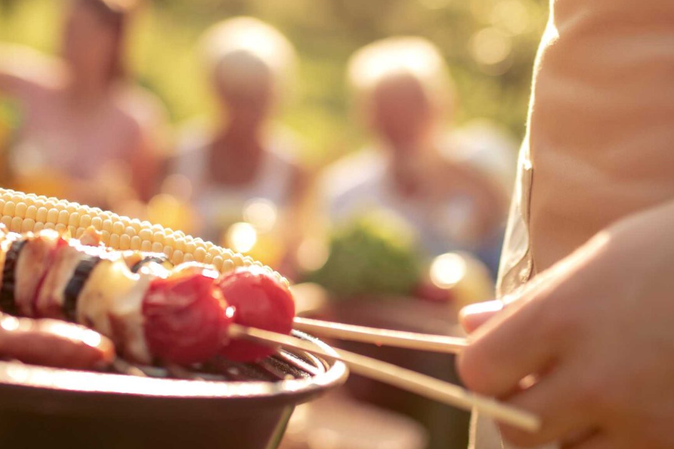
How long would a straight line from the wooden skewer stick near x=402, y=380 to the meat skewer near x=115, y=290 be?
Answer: 13 centimeters
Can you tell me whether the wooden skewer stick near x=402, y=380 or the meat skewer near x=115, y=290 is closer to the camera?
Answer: The wooden skewer stick
